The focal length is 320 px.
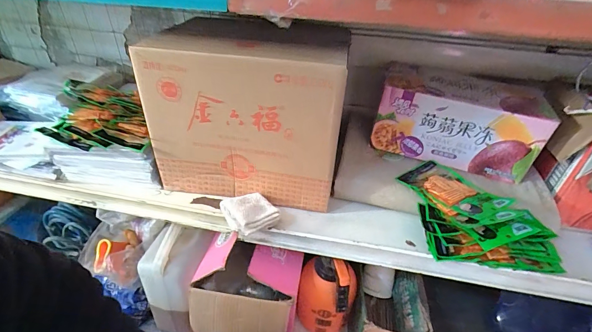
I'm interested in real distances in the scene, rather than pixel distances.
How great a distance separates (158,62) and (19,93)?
1.433 feet

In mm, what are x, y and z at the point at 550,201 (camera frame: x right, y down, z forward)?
(464, 65, 582)

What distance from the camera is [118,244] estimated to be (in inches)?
29.95

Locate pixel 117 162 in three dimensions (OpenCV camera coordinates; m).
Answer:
(-0.342, -0.006, 0.610)

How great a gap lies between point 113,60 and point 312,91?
0.689 m

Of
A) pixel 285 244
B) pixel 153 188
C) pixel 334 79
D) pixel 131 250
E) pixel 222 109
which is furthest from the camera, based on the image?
pixel 131 250

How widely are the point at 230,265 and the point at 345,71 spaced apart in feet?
1.604

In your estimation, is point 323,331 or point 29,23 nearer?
point 323,331

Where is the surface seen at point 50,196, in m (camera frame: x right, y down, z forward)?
(-0.494, 0.062, 0.642)

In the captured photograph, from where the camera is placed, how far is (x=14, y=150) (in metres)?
0.644

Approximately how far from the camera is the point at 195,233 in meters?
0.721

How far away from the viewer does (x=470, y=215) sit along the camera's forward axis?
496mm

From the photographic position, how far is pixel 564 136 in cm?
57.5

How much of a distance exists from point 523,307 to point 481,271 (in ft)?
0.963

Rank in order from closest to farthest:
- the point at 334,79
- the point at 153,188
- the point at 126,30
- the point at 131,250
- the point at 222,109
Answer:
the point at 334,79 → the point at 222,109 → the point at 153,188 → the point at 131,250 → the point at 126,30

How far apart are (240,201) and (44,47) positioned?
2.608 feet

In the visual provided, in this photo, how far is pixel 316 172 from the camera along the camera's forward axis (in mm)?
573

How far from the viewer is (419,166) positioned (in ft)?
2.063

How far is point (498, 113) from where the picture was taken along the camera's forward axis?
0.549 meters

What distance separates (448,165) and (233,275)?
1.646 ft

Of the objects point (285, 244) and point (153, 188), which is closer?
point (285, 244)

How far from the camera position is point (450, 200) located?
0.535 meters

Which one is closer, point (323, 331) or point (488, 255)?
point (488, 255)
